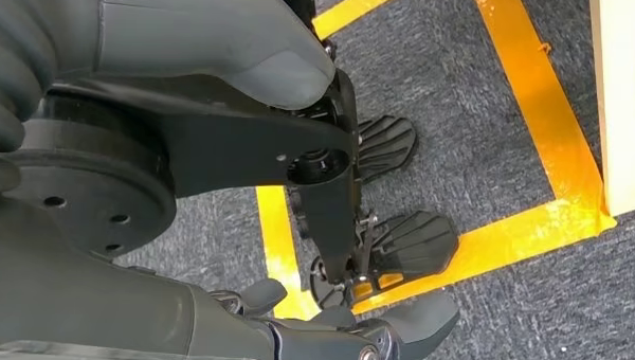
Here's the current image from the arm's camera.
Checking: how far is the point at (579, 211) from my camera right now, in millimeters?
585 millimeters
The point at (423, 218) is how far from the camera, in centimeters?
68.8 centimeters
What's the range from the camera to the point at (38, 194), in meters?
0.204 meters
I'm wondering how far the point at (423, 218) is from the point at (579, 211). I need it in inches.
8.3 inches
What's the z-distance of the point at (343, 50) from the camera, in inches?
35.5 inches
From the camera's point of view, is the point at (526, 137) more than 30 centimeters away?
yes
